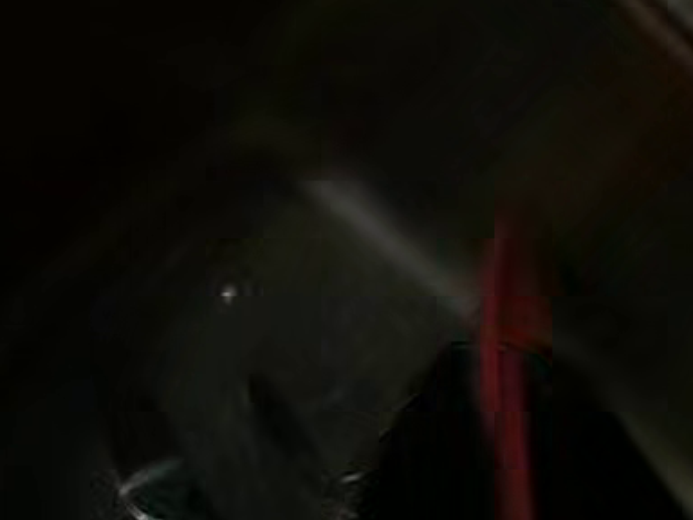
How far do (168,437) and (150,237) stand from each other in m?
0.088

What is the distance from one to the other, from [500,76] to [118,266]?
18.8 cm

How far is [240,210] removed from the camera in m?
0.360

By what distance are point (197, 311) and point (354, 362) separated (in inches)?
2.98

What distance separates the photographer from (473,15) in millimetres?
313

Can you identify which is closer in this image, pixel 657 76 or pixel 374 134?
pixel 657 76

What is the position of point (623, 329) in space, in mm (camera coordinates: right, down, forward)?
(147, 37, 379)

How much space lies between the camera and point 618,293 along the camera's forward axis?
1.207 ft

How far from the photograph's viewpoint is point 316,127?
0.370 metres

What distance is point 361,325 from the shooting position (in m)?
0.361

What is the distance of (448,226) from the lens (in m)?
0.382

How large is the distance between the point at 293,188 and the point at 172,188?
0.193ft

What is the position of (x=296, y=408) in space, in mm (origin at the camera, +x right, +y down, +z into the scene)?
(-22, 66, 332)

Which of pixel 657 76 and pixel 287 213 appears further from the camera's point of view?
pixel 287 213

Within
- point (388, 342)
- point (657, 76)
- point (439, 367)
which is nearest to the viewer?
point (439, 367)

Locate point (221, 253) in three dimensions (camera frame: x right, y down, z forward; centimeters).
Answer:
(-5.8, -0.3, 35.0)

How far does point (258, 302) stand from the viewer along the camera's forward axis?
348mm

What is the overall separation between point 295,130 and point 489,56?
104 millimetres

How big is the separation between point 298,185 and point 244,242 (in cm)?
4.2

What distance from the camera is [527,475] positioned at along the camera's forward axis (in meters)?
0.074

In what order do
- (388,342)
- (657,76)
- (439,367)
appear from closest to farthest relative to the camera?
(439,367), (657,76), (388,342)

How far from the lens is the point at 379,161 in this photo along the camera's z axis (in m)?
0.375
